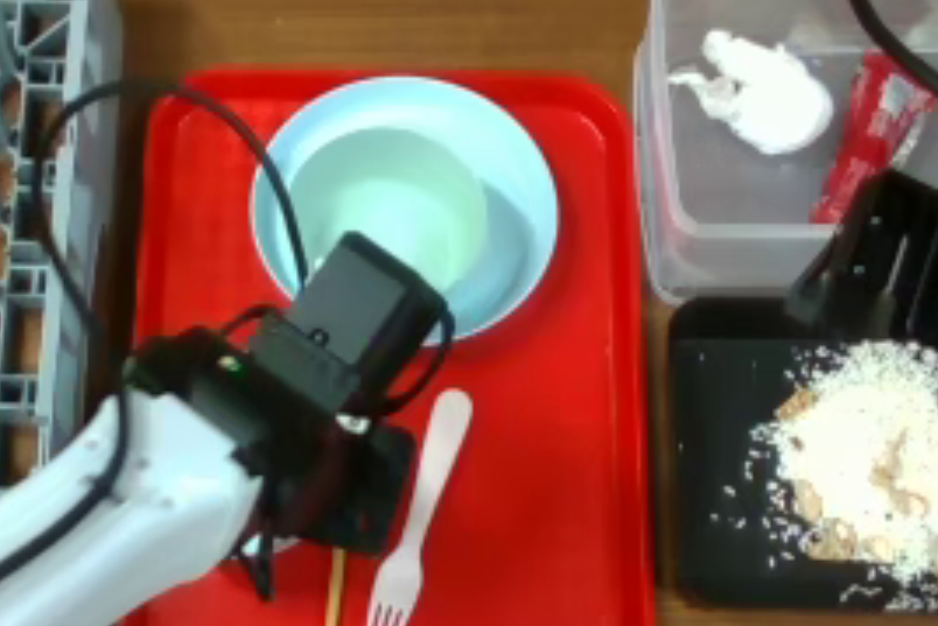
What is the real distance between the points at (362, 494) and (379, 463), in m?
0.02
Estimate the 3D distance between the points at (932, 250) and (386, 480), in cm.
26.8
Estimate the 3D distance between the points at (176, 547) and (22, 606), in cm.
7.8
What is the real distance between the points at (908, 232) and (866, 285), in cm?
2.8
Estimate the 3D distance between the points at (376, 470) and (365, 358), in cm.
11.4
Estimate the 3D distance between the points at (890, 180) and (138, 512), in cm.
33.0
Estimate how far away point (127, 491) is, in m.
0.54
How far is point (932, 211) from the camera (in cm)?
61.8
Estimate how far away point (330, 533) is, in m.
0.77
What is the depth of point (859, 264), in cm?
62.7
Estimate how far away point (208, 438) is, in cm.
56.8
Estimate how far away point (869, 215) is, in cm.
62.9
